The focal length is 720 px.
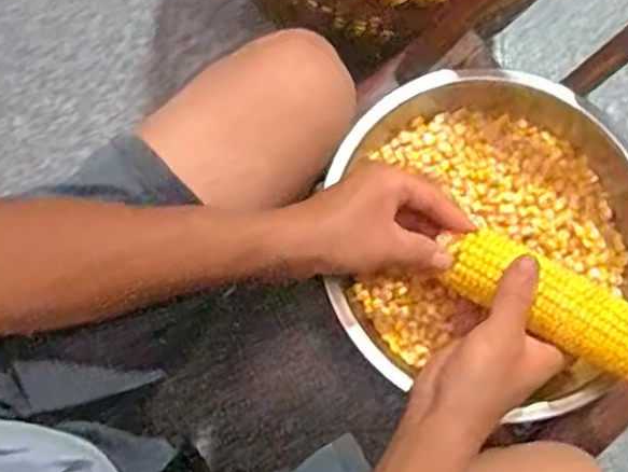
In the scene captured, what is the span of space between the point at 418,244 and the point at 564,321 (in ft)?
0.369

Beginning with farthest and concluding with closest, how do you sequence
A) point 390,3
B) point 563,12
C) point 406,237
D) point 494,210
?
point 563,12
point 390,3
point 494,210
point 406,237

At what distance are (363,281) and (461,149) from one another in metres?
0.140

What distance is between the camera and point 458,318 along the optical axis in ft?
1.873

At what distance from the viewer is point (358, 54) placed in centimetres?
72.3

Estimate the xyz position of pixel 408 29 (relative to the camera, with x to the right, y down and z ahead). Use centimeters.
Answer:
(9.2, -20.1, 69.4)

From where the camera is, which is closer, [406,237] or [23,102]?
[406,237]

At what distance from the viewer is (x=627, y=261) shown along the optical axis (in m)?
0.588

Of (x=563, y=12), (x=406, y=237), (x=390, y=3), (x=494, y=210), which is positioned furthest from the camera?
(x=563, y=12)

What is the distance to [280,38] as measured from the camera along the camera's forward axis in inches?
20.83

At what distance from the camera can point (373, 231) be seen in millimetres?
485

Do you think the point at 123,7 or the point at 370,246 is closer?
the point at 370,246

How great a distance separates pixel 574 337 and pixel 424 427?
0.123 m

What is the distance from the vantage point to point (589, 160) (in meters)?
0.616

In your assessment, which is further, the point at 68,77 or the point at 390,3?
the point at 68,77

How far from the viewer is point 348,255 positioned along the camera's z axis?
1.592ft

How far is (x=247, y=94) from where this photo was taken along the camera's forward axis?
1.683ft

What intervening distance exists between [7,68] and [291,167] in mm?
649

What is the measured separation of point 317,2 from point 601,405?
17.54 inches

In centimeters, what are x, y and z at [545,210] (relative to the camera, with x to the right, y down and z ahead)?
(19.1, -2.1, 58.8)

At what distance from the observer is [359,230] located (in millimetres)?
483

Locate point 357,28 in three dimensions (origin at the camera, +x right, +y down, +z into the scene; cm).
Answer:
(4.2, -20.4, 70.3)

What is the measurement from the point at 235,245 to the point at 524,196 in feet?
0.843
